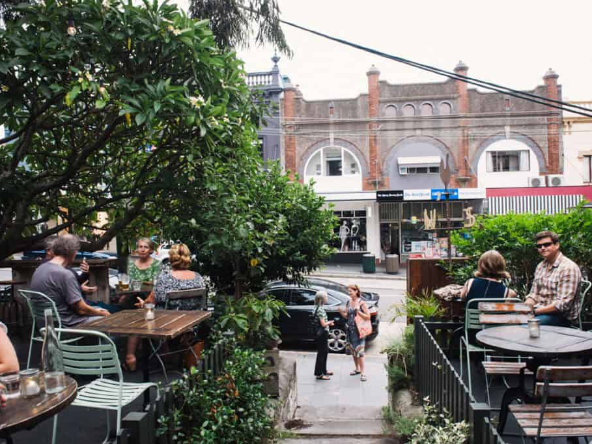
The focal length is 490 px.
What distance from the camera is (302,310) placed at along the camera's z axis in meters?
10.5

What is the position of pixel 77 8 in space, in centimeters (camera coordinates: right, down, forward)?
(-206, -201, 462)

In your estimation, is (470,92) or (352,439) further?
(470,92)

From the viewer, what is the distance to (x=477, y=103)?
26.0 meters

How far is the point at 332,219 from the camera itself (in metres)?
7.73

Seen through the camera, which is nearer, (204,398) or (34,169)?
(204,398)

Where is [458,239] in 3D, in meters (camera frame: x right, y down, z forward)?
(2.72, 0.29, 8.04)

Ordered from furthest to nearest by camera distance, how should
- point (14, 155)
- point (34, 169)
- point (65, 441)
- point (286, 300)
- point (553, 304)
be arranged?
point (286, 300) > point (34, 169) > point (14, 155) > point (553, 304) > point (65, 441)

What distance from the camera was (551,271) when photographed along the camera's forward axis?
17.0 ft

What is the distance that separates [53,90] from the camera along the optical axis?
14.9 ft

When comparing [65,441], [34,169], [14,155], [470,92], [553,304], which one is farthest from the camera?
[470,92]

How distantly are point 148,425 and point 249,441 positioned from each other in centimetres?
163

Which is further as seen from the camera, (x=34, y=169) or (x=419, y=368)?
(x=34, y=169)

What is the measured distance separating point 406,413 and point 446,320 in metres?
1.82

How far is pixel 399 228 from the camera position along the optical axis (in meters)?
26.5

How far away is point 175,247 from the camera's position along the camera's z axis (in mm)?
5485

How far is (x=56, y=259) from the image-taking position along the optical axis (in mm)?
4759

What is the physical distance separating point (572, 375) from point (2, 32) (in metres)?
5.38

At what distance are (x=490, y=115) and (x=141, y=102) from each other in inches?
978

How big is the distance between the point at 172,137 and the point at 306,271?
10.4 feet

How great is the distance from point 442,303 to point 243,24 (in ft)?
23.9

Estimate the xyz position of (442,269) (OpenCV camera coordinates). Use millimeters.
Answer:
(2426, 793, 7973)

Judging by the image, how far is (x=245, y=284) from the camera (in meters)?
6.69
